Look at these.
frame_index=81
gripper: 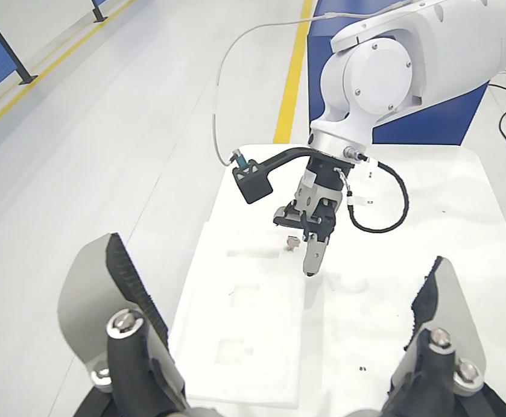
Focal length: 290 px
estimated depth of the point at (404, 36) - 0.305 meters
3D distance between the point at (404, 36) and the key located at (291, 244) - 0.329 meters
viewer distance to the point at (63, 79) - 2.910 meters
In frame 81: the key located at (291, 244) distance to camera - 0.503 meters
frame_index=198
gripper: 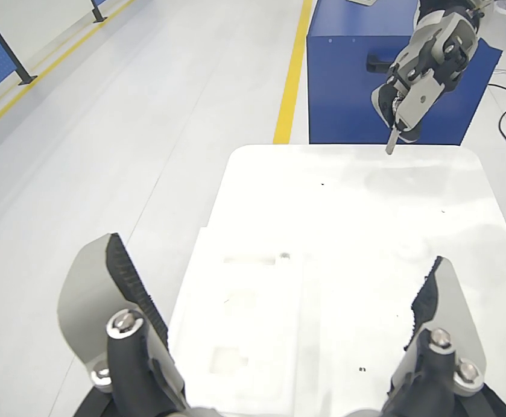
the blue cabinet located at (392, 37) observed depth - 0.600 meters
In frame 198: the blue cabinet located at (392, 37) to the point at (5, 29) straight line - 3.568 meters
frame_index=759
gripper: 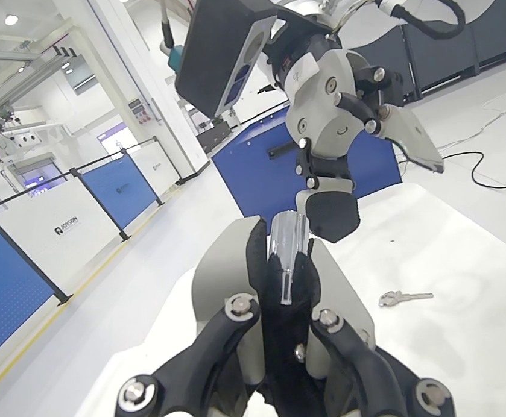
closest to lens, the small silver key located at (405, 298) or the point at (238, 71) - the point at (238, 71)
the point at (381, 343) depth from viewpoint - 0.286 meters
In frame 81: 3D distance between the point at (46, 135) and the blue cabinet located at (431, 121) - 2.514 meters
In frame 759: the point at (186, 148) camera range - 6.527 meters
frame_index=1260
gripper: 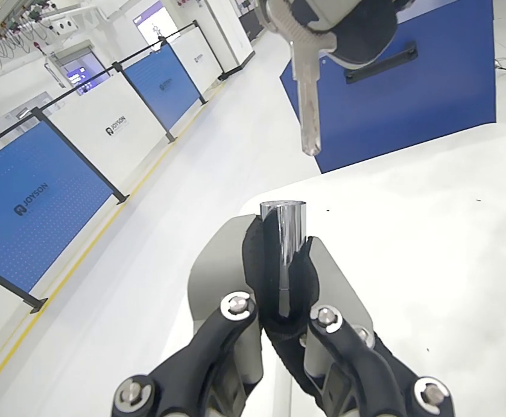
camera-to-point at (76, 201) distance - 3.139 meters
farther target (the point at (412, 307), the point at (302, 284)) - the point at (412, 307)
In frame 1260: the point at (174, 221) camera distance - 2.472 meters
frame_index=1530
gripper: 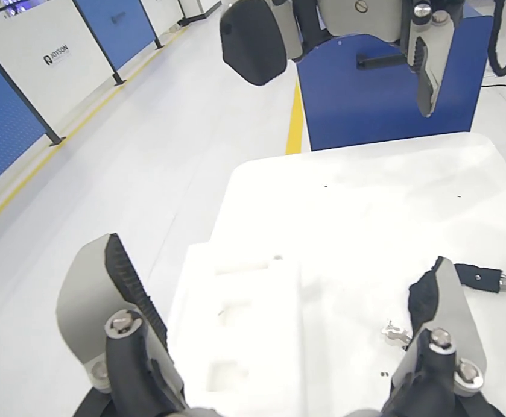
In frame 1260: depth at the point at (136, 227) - 2.790 meters
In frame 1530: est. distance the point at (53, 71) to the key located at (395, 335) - 4.098 meters
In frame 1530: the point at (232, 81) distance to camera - 3.097 meters
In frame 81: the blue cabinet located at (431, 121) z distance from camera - 0.688 meters
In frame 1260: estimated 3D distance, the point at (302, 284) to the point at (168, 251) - 2.126 meters
